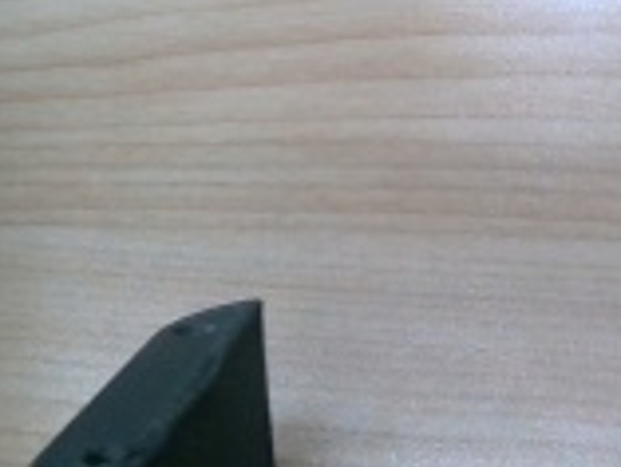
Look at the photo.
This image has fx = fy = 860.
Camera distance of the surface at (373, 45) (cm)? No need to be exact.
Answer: 15cm
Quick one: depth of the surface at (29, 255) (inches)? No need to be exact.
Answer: 5in
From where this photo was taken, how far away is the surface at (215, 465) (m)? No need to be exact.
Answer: 0.08m
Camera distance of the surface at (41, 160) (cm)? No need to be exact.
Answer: 14cm
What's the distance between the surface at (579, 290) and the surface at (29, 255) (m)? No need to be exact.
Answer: 0.08m
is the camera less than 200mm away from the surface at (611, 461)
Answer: Yes
